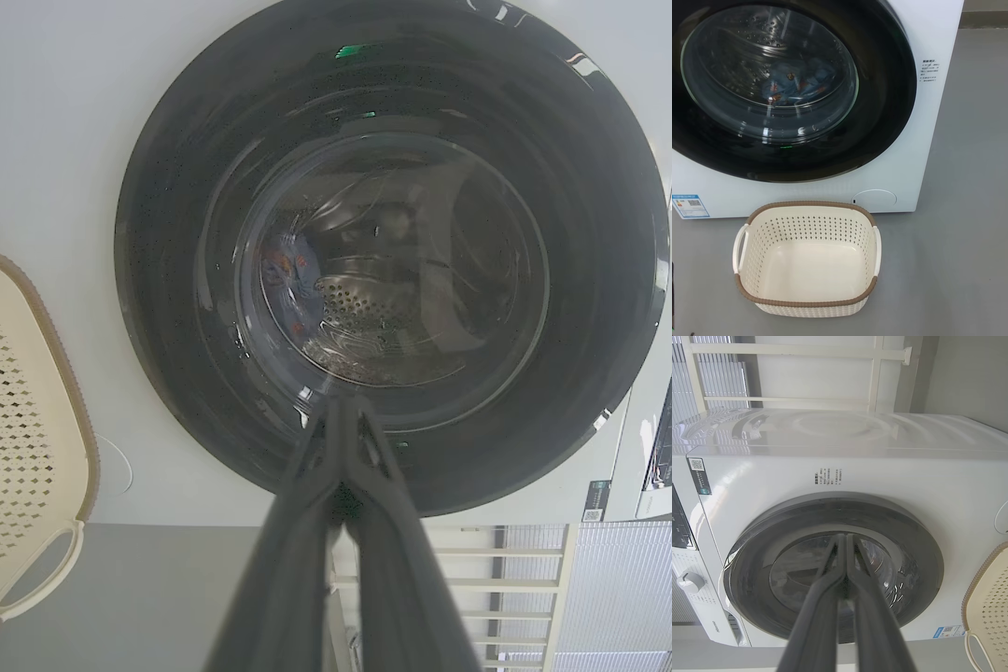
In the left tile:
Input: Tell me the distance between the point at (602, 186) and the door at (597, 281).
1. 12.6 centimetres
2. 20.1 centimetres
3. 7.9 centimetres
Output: 3.
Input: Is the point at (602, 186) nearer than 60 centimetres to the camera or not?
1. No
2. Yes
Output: 2.
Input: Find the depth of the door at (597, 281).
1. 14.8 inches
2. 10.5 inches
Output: 1.
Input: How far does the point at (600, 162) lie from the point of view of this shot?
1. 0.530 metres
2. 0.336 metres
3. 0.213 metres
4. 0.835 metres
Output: 2.
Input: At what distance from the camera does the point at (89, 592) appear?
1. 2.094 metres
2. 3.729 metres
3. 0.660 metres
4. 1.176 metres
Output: 3.
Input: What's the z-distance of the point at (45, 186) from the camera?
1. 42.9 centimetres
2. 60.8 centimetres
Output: 1.
